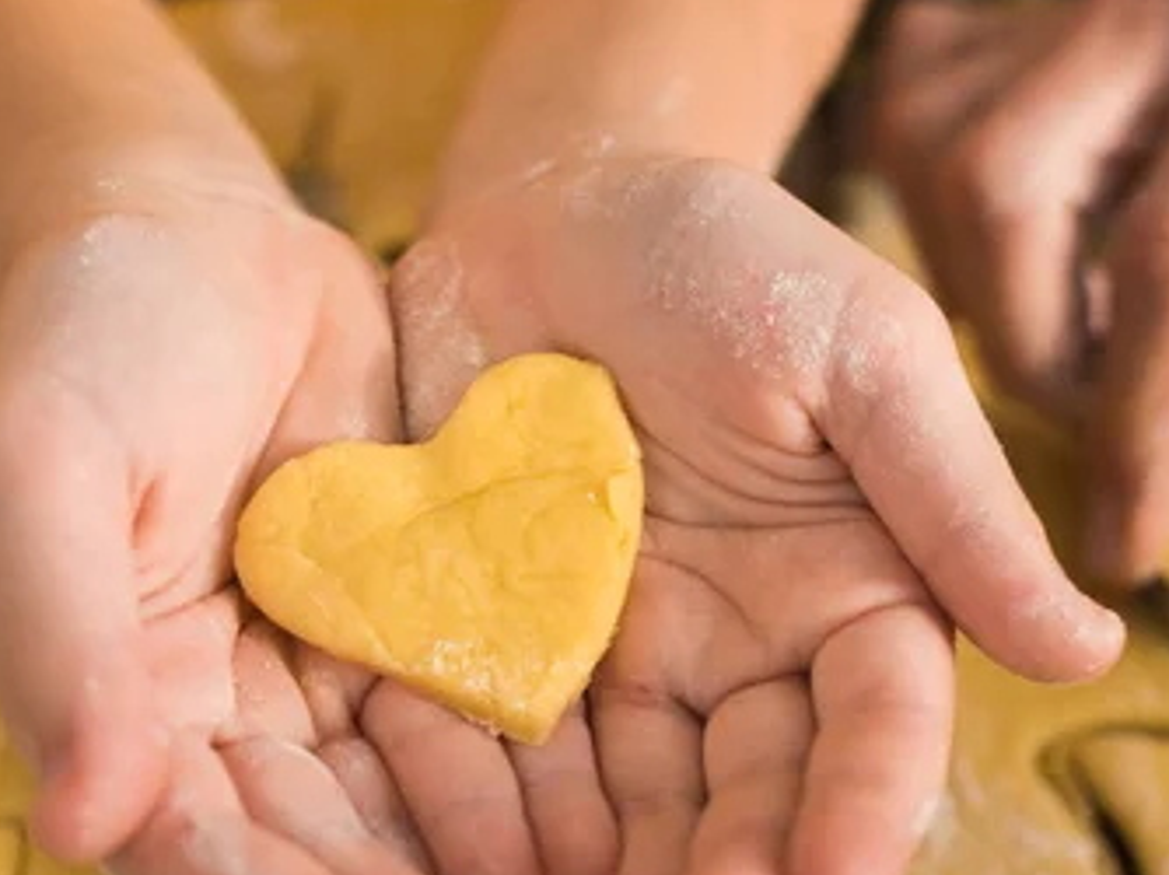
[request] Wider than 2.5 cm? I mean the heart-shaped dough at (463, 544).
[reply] yes
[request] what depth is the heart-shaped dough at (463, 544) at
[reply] around 0.405 m
